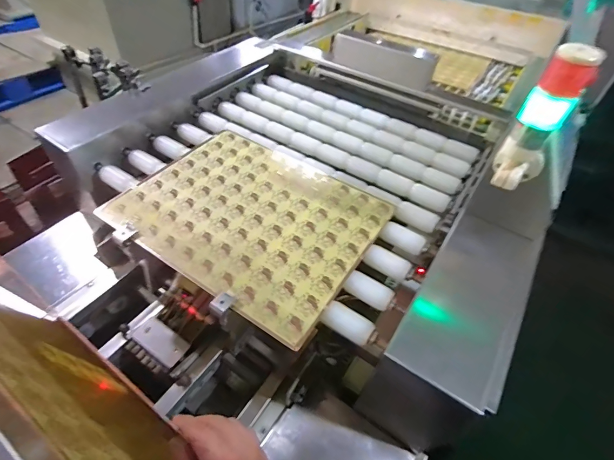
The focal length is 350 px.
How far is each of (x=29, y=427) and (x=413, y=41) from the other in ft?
5.45

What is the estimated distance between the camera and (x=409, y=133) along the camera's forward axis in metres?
1.01

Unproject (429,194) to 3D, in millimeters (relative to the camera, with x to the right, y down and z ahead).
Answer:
(289, -85, 830)

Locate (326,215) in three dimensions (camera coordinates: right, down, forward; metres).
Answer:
(0.041, -0.031, 0.752)

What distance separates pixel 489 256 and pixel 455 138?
52.0 centimetres

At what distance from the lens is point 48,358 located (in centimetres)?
47.7

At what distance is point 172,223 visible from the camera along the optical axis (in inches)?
27.79

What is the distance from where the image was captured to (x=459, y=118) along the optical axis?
3.729 ft

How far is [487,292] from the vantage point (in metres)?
0.58

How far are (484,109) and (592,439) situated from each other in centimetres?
169.6

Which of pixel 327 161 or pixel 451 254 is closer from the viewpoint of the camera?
pixel 451 254

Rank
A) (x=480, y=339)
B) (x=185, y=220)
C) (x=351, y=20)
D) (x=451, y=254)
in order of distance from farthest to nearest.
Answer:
(x=351, y=20) → (x=185, y=220) → (x=451, y=254) → (x=480, y=339)

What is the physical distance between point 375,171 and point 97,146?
682 millimetres

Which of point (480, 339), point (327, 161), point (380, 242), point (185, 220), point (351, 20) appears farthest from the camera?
point (351, 20)

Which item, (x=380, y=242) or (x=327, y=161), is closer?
(x=380, y=242)

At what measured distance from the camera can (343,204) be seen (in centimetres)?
77.9

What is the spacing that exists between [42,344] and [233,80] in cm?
89.5

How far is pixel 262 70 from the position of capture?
1.18 m

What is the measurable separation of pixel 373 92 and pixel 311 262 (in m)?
0.74

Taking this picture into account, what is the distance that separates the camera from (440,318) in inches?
21.49

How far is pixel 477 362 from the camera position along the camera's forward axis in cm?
51.1

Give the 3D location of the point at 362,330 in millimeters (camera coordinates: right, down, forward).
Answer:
(94, 173, 598)
